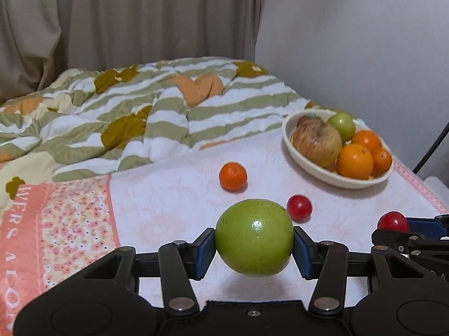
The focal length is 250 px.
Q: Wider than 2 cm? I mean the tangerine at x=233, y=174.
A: yes
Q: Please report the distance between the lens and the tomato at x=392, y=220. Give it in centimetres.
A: The tomato at x=392, y=220 sits 18.8 cm from the camera.
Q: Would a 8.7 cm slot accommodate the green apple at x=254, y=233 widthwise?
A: yes
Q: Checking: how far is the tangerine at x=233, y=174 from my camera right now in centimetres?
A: The picture puts the tangerine at x=233, y=174 at a depth of 30.6 cm.
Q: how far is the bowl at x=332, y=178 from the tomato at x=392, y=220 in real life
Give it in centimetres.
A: The distance from the tomato at x=392, y=220 to the bowl at x=332, y=178 is 13.9 cm.
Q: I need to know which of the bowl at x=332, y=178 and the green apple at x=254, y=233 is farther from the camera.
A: Of the bowl at x=332, y=178 and the green apple at x=254, y=233, the one farther from the camera is the bowl.
